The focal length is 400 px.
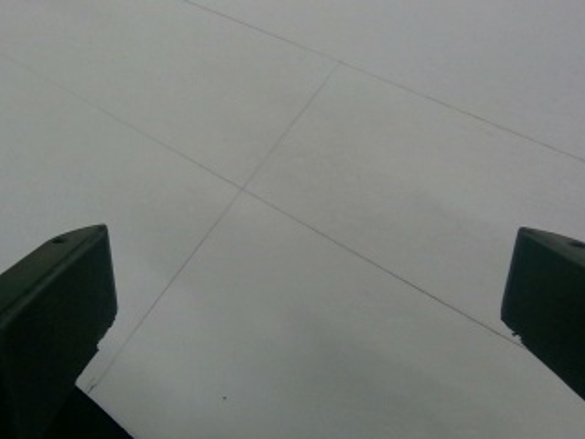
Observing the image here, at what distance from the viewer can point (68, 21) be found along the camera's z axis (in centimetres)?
24.8

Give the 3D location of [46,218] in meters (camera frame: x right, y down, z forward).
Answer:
(-0.123, 0.000, 0.191)

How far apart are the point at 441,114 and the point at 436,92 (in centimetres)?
1.4

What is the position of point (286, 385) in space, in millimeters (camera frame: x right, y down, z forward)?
(-3, 65, 156)

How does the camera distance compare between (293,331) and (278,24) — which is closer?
(293,331)

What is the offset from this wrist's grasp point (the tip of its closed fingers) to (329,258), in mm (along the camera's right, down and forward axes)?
(14, 11, 63)

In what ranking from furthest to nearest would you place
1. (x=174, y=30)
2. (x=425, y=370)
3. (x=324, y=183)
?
1. (x=174, y=30)
2. (x=324, y=183)
3. (x=425, y=370)

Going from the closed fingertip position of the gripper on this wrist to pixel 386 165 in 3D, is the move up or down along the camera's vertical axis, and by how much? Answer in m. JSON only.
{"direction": "up", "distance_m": 0.032}

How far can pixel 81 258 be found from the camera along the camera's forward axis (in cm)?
7.6

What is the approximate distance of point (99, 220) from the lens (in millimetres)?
189

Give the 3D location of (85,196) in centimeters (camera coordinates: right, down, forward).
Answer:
(-10.5, -1.2, 19.5)

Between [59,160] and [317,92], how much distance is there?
14.2 cm

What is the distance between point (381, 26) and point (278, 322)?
6.90 inches

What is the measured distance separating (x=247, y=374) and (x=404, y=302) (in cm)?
7.0

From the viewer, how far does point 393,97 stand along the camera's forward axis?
0.208m

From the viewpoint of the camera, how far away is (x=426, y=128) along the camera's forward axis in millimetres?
199

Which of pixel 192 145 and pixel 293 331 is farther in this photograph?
pixel 192 145

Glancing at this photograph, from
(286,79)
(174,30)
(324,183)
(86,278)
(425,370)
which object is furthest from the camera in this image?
(174,30)

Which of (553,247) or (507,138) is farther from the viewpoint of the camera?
(507,138)

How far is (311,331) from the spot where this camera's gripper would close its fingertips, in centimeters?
6.4

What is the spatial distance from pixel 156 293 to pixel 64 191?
0.077 meters

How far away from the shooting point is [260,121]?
207mm

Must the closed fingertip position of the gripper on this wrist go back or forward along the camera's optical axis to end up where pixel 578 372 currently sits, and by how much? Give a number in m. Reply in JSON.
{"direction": "back", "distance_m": 0.038}

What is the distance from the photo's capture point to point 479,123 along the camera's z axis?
19.9 centimetres

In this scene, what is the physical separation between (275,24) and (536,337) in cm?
21.5

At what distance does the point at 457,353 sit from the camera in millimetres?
157

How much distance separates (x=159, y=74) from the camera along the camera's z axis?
225 mm
